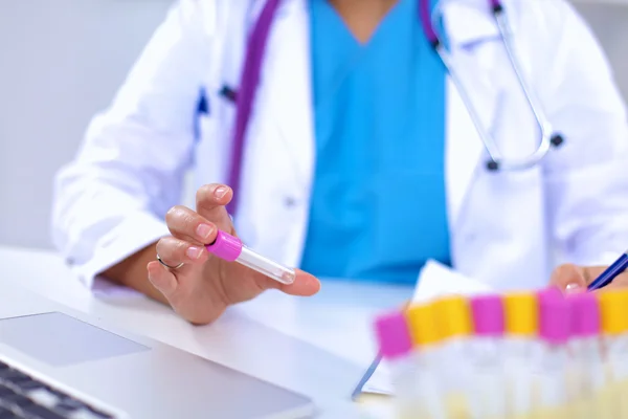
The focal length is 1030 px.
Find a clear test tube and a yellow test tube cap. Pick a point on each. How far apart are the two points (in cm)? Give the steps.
Clear test tube: at (248, 258), depth ≈ 77.8 cm
Yellow test tube cap: at (521, 313), depth ≈ 52.2 cm
Offset in the image plane ≈ 15.5 cm
Depth offset = 77.8 − 52.2 = 25.6 cm
Total distance = √(offset in the image plane² + depth offset²) = √(15.5² + 25.6²) = 29.9 cm
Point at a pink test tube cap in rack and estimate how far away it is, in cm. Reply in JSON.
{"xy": [554, 318], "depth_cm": 52.0}
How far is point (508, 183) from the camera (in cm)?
115.9
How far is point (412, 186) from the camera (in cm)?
116.0
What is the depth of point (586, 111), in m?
1.164
